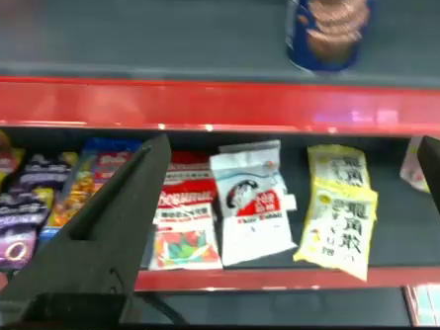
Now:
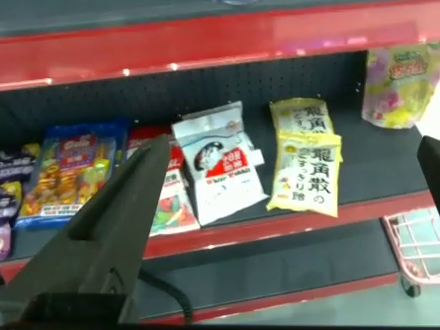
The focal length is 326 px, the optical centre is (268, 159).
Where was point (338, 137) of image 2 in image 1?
[374, 194]
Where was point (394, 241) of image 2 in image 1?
[412, 305]
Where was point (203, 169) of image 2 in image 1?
[234, 207]
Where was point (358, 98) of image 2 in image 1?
[398, 154]
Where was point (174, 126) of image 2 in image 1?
[212, 158]
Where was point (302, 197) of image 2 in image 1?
[331, 252]
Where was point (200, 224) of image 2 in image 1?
[223, 264]
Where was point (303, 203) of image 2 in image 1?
[331, 259]
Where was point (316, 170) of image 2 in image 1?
[349, 225]
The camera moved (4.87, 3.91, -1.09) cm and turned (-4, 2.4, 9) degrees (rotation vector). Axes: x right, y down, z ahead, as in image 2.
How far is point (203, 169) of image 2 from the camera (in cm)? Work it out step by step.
Same point in image 1: (234, 207)
Lens distortion: small
Corrected for the turn = (234, 207) rotated by (4, -2.4, -9) degrees = (227, 190)
Disparity in x = 227 - 203 = 24 px
Pixels from centre = 227 - 268 = -41 px
Depth = (focal length × move right - pixels from centre × move ahead) / disparity = (326 × 4.87 - (-41) × (-1.09)) / 24 = (1587.62 - 44.69) / 24 = 1542.93 / 24 = 64.3 cm
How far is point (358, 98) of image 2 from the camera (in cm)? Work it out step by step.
Same point in image 1: (398, 154)
Lens distortion: small
Corrected for the turn = (398, 154) rotated by (4, -2.4, -9) degrees = (379, 112)
Disparity in x = 379 - 358 = 21 px
Pixels from centre = 379 - 268 = 111 px
Depth = (focal length × move right - pixels from centre × move ahead) / disparity = (326 × 4.87 - 111 × (-1.09)) / 21 = (1587.62 - (-120.99)) / 21 = 1708.61 / 21 = 81.4 cm
